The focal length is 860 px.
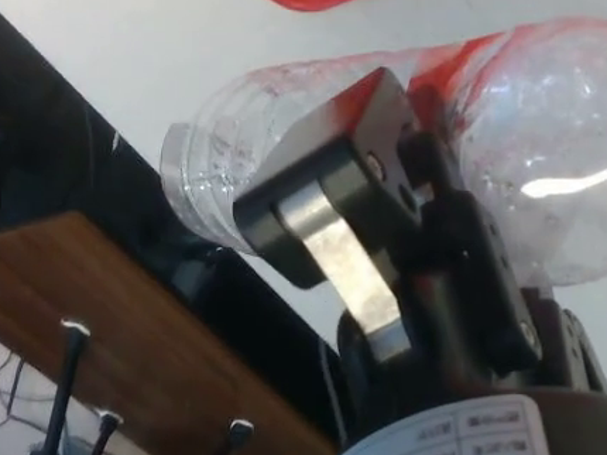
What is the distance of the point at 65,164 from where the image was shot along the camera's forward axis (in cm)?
117.5

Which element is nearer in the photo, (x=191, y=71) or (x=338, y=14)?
(x=338, y=14)

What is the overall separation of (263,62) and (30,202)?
673mm

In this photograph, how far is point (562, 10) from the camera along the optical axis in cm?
48.3

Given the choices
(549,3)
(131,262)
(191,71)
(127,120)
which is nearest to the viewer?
(549,3)

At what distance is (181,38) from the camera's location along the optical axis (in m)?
0.60

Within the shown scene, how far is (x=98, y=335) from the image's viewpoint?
3.640 feet

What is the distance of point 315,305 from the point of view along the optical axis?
809mm

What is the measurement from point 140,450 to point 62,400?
40.4 centimetres

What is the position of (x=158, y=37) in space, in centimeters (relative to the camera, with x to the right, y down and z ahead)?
(-9.9, -13.0, 60.7)

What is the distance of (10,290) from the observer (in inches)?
43.12

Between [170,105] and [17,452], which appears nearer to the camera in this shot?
[170,105]

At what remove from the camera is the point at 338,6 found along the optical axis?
1.754 feet

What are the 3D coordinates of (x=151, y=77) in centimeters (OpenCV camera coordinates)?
(-11.1, -10.9, 64.2)

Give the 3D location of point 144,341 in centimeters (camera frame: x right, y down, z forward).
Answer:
(-19.9, 14.3, 107.7)

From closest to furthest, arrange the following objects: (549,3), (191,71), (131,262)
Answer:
(549,3)
(191,71)
(131,262)

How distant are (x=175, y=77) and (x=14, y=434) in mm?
1197

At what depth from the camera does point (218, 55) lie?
602 mm

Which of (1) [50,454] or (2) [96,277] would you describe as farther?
(1) [50,454]

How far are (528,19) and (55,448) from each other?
32.88 inches

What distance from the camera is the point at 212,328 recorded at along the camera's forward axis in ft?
3.31

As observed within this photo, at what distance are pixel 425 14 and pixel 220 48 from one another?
0.494 ft

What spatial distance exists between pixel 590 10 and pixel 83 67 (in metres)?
0.37
